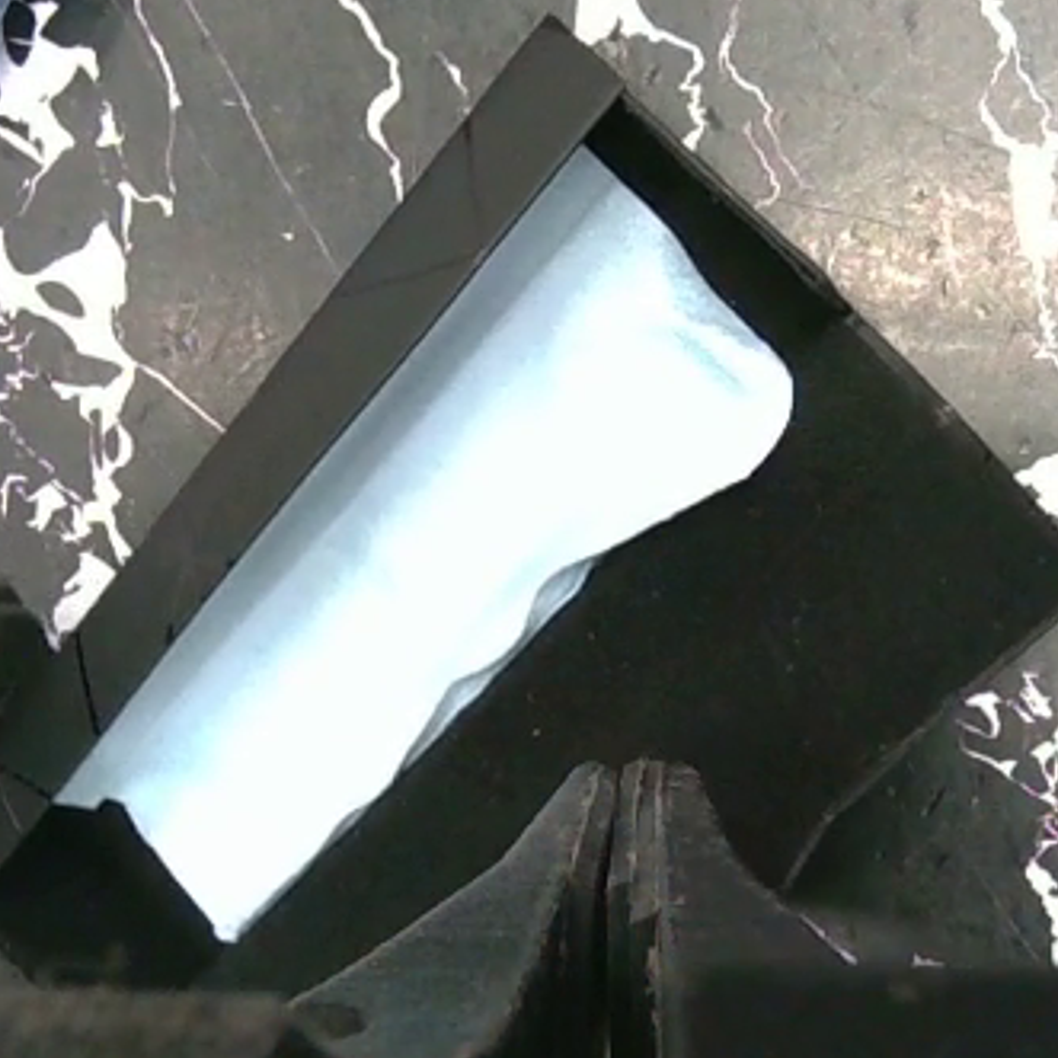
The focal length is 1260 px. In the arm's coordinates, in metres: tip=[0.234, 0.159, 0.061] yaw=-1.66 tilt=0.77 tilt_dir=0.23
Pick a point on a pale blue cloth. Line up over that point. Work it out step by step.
Pale blue cloth: pixel (433, 554)
Where the gripper would land: (708, 713)
Offset right in the picture ≈ -0.040 m
Offset up in the picture ≈ 0.024 m
Picture right, in the arm's axes = (cos(yaw), sin(yaw)) = (cos(-1.66), sin(-1.66)) = (-0.089, -0.996)
Picture up, in the arm's axes = (-sin(yaw), cos(yaw)) = (0.996, -0.089)
Move = offset right × picture right + offset up × picture up = -0.040 × (-0.089, -0.996) + 0.024 × (0.996, -0.089) = (0.027, 0.038) m
New position = tip + move = (0.234, 0.159) + (0.027, 0.038) = (0.261, 0.197) m
Distance to move = √(0.027² + 0.038²) = 0.047 m
Already lined up (within 0.02 m)? 0.047 ≥ 0.02, so no
